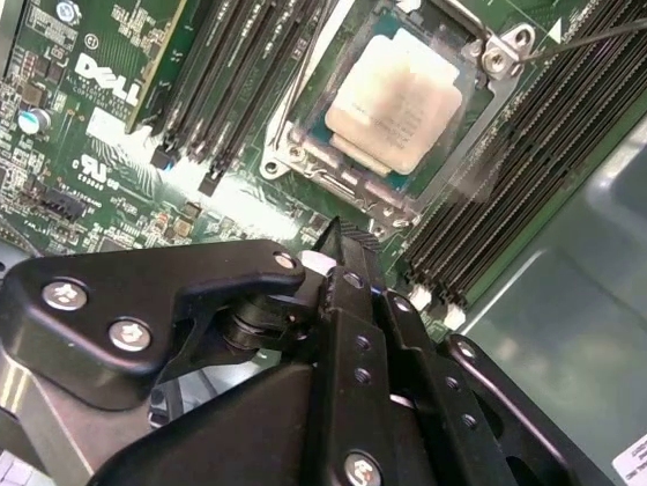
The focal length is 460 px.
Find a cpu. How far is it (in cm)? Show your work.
Pixel: (393, 103)
Edge pixels: (363, 151), (431, 50)
Span in the image = √((431 - 363)² + (151 - 50)²) = 122 px
Actual span ≈ 4.4 cm
Depth = focal length × actual span / span in the image = 460 × 4.4 / 122 = 16.6 cm
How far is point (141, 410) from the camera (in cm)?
7.4
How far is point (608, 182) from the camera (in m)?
0.194
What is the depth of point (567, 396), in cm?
16.0
